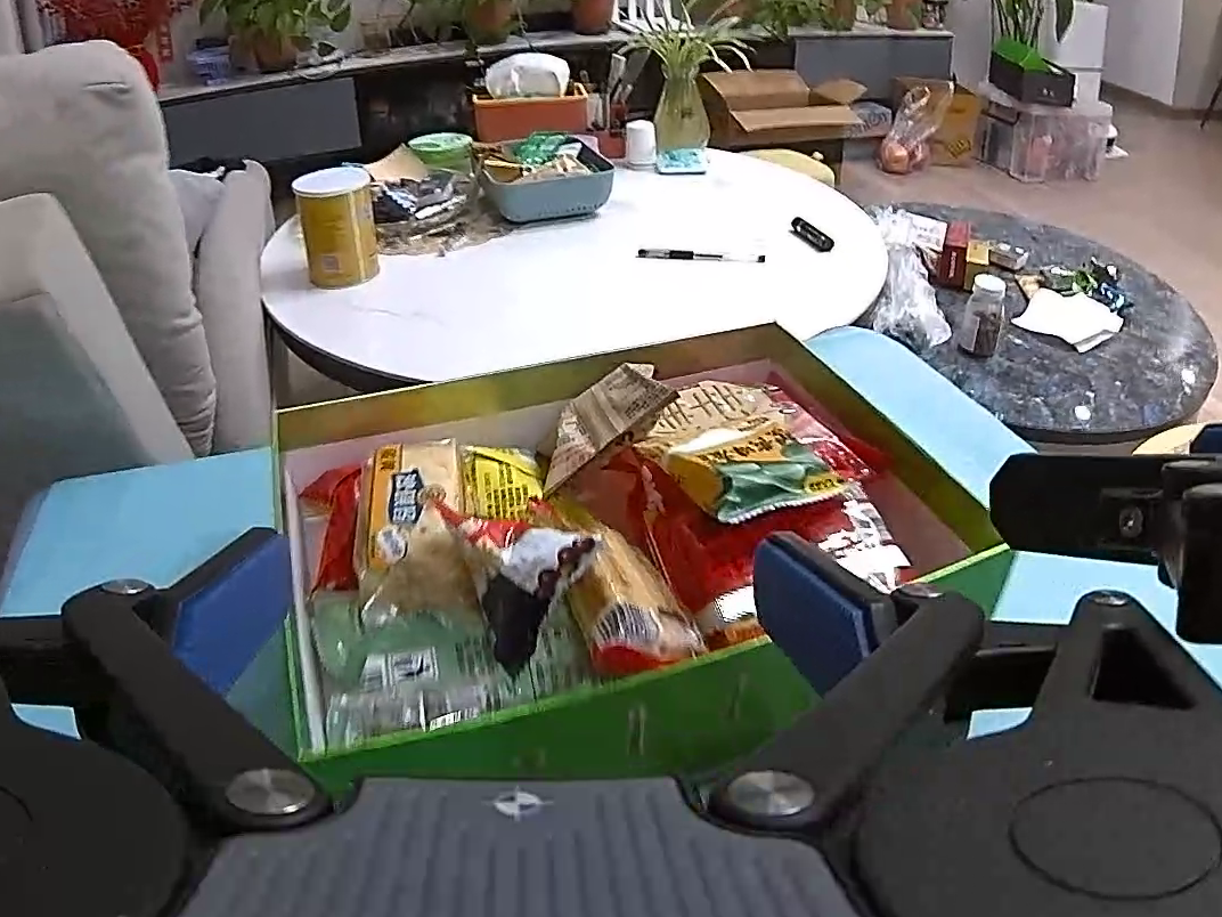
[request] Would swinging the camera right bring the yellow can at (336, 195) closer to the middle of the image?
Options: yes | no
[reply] no
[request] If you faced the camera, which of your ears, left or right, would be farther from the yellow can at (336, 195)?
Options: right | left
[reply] left
